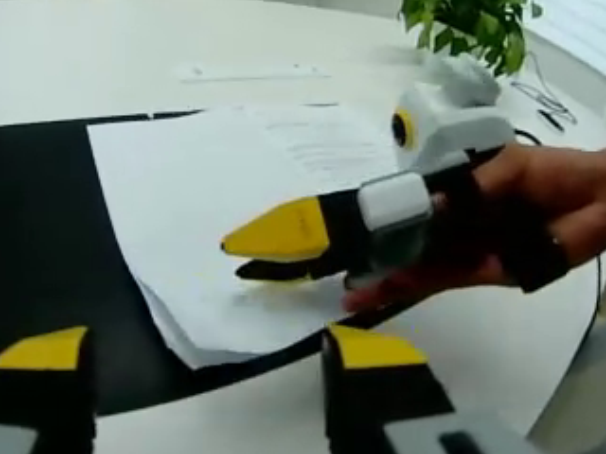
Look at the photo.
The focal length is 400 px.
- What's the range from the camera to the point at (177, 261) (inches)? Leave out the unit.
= 10.9
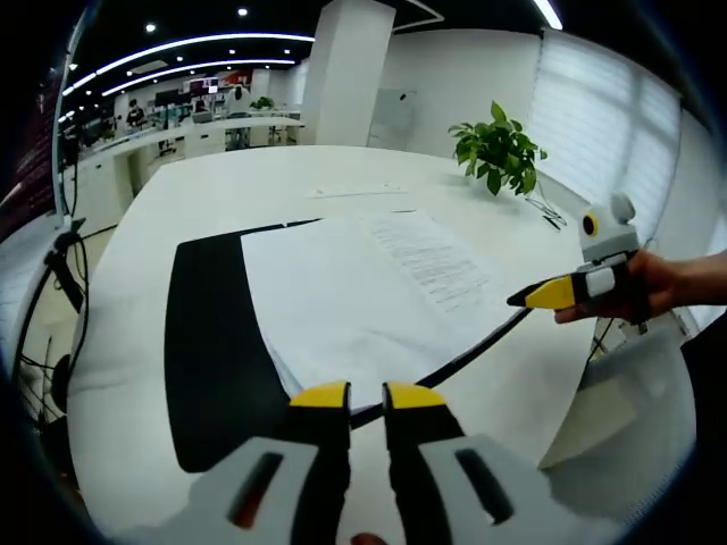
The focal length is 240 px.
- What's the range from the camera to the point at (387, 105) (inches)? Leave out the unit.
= 112.8
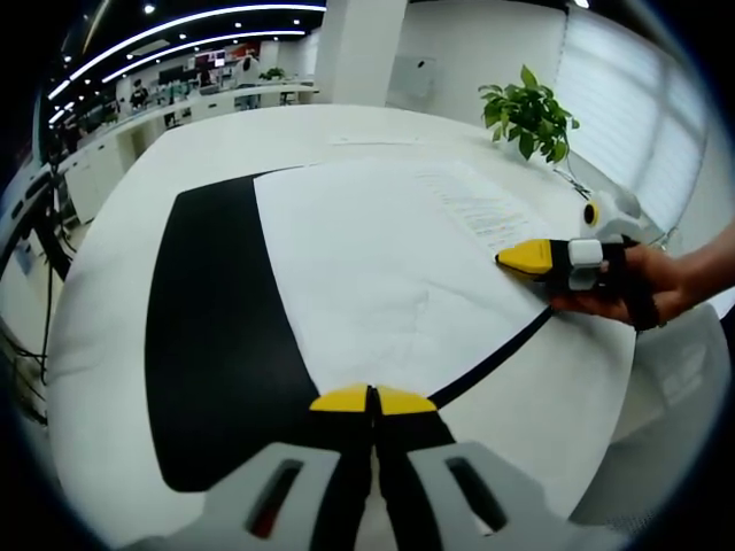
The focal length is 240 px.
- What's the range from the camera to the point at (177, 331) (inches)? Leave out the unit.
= 4.8
